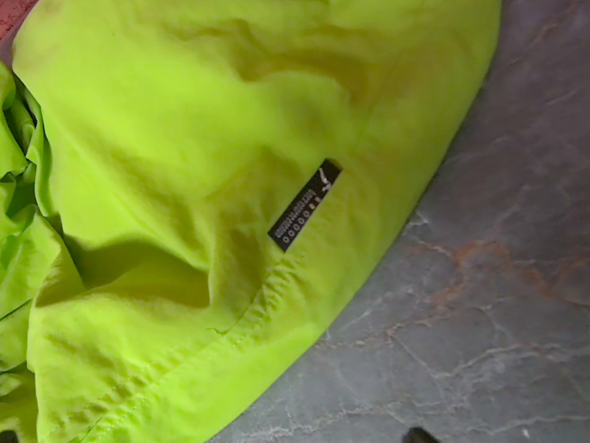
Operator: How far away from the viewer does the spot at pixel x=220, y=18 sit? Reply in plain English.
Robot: That's 7.5 inches.
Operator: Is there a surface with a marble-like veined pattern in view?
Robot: Yes, there is.
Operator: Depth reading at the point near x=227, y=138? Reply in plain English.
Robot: That's 7.3 inches.
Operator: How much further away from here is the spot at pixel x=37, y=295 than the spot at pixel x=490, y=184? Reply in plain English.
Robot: The spot at pixel x=37, y=295 sits 1.1 inches further back.
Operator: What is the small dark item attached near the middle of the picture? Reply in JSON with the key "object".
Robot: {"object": "fabric label"}
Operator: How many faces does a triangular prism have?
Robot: Five faces
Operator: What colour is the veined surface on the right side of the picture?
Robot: Mostly grey
